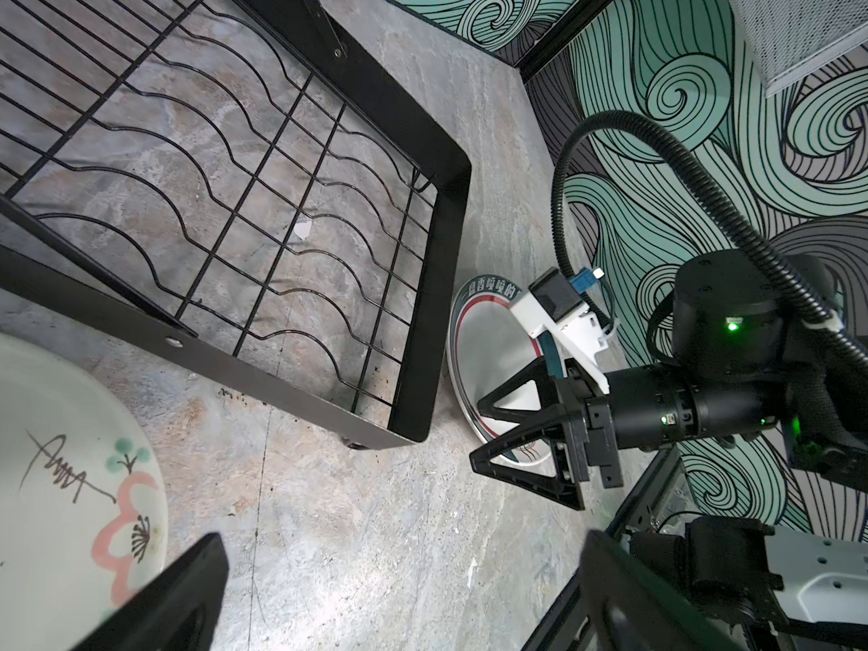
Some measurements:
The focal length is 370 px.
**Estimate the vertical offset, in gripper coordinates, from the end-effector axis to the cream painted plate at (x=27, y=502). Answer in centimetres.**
Down 5.5 centimetres

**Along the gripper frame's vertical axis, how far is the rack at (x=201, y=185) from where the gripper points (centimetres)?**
Up 6.1 centimetres

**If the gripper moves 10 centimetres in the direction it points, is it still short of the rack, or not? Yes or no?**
Yes

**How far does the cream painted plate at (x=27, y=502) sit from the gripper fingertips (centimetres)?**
About 19.4 centimetres

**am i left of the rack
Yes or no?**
No

